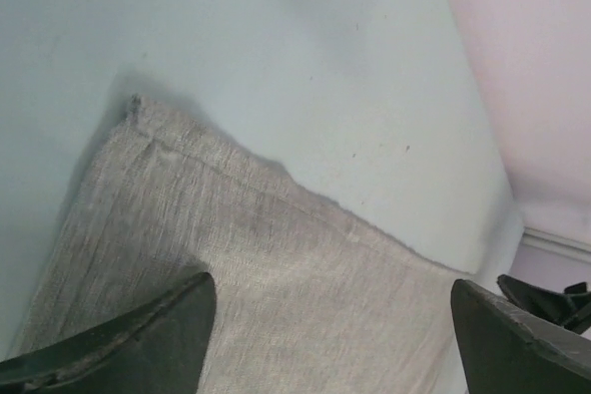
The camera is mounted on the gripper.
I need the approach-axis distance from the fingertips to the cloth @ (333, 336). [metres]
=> 0.033
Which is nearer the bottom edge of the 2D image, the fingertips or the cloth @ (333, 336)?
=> the cloth @ (333, 336)
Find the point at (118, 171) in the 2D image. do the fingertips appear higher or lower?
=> lower
